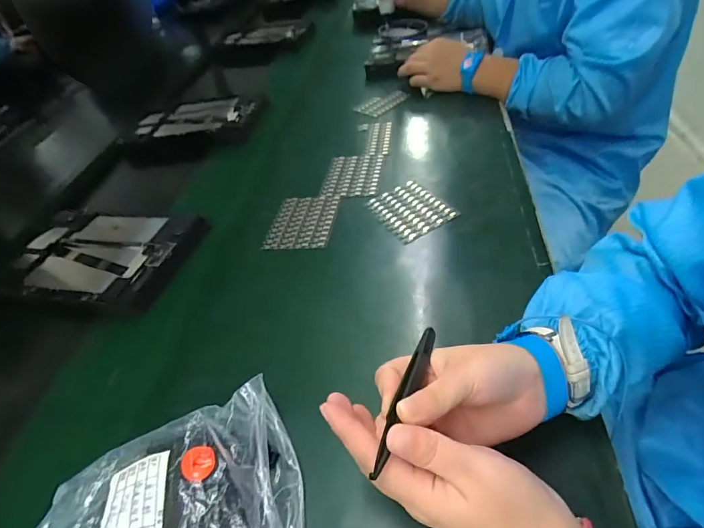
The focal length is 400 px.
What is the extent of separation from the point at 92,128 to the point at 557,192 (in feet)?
4.20

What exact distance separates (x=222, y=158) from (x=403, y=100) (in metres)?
0.33

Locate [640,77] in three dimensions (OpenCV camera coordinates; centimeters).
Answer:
(38.6, -25.0, 50.0)

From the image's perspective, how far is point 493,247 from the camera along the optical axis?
0.43 m

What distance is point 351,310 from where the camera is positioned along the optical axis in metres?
0.41

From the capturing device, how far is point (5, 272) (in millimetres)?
531

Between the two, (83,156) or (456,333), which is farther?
(83,156)

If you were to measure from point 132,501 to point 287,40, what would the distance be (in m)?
0.98

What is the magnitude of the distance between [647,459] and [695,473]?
0.04 meters

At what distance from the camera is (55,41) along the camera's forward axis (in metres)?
1.50

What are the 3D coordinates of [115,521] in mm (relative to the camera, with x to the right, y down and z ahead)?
(-148, 164, 275)

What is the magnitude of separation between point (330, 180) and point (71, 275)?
1.093 feet

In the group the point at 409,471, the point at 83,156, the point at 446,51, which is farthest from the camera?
the point at 83,156

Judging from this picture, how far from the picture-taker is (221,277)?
470 mm

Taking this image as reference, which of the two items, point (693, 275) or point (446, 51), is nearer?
point (693, 275)

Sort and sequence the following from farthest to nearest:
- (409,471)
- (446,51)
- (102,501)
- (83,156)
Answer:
(83,156)
(446,51)
(102,501)
(409,471)

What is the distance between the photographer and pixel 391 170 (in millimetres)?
575

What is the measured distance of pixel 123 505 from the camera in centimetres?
28.3

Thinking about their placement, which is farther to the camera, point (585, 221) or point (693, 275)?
point (585, 221)

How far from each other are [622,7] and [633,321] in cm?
39.7

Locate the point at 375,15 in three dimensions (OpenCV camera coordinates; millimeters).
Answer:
(54, -544, 882)

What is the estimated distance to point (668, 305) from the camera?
0.28 meters

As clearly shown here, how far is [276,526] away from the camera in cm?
25.7
